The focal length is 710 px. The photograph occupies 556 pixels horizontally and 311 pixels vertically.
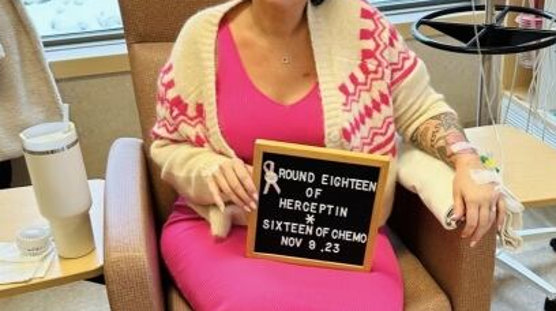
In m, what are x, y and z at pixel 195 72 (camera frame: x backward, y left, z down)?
(-1.43, 0.16, -0.16)

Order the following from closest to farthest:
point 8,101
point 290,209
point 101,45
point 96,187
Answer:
point 290,209
point 96,187
point 8,101
point 101,45

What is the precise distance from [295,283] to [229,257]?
0.15 m

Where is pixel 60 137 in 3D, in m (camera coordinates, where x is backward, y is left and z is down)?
(-1.25, 0.37, -0.03)

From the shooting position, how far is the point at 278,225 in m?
1.32

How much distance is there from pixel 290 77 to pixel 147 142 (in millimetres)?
393

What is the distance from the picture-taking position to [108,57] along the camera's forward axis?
7.62 ft

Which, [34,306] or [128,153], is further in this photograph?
[34,306]

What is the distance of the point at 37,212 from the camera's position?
1.50 metres

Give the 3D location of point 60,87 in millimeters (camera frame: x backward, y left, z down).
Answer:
(-2341, 691, -216)

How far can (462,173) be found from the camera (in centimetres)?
133

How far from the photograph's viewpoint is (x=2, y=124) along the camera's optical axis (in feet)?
6.80

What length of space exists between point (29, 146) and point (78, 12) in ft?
4.56

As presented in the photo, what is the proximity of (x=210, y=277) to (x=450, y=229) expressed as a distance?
0.46m

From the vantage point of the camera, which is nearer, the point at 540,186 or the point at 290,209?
the point at 290,209

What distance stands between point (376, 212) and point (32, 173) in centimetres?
61

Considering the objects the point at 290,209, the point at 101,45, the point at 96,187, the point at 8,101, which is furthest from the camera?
the point at 101,45

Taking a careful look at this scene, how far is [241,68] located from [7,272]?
565mm

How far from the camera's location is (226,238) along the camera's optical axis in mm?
1405

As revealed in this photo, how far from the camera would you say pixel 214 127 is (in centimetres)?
141

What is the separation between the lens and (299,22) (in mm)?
1482

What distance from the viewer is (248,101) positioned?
142cm

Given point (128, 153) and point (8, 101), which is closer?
point (128, 153)
